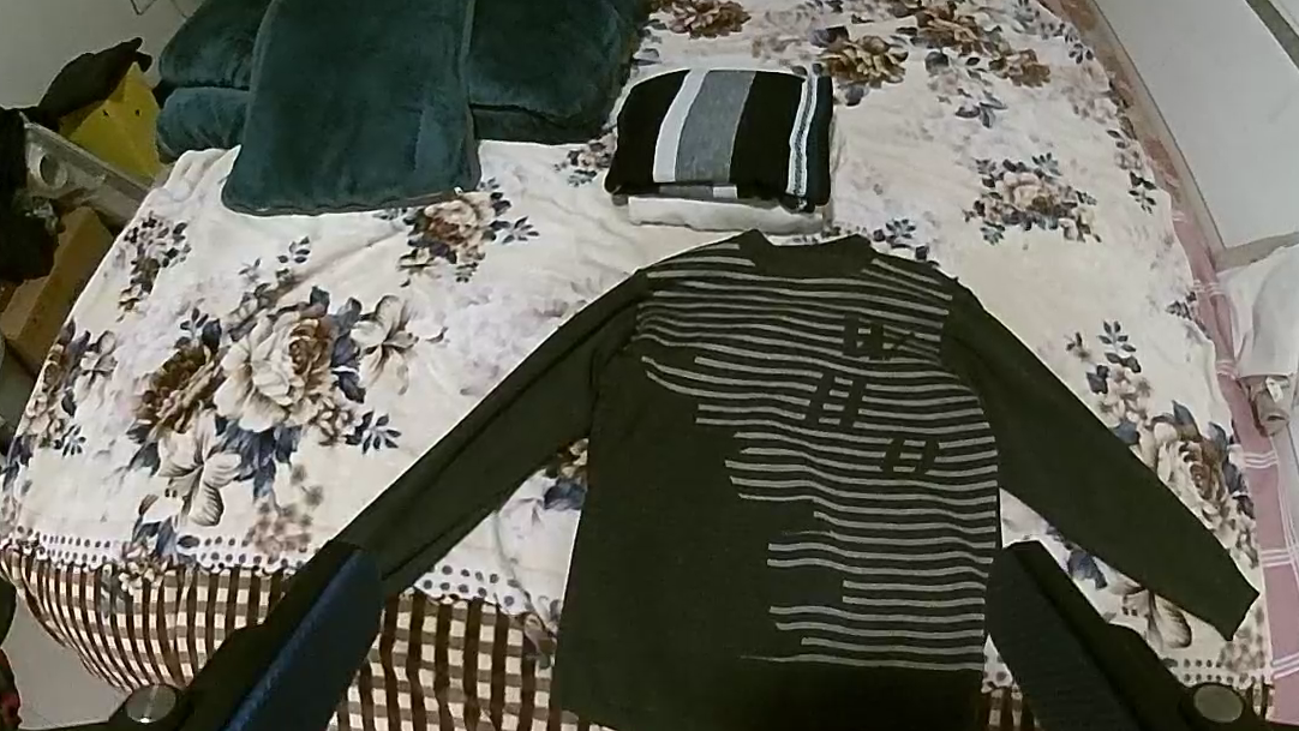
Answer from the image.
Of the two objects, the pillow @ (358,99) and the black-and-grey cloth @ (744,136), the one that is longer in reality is the pillow.
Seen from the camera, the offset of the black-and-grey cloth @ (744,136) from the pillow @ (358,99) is 54 cm right, 9 cm down and 5 cm back.
